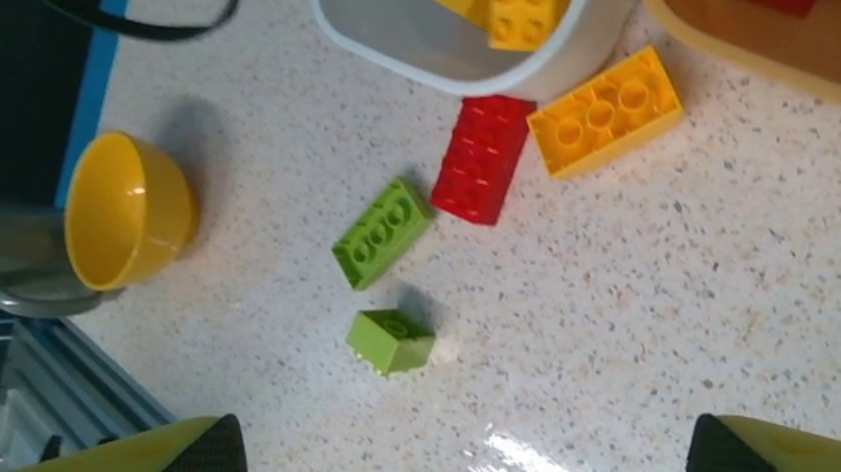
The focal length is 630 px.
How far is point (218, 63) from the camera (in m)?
0.474
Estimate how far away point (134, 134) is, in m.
0.535
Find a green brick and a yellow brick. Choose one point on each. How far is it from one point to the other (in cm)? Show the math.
Green brick: pixel (398, 218), depth ~ 34.8 cm
Yellow brick: pixel (627, 105), depth ~ 26.8 cm
Offset across the image ~ 11.5 cm
Depth offset = 34.8 - 26.8 = 8.0 cm
Distance = sqrt(offset across the image**2 + depth offset**2) = sqrt(11.5**2 + 8.0**2) = 14.0 cm
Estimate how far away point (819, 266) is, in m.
0.238
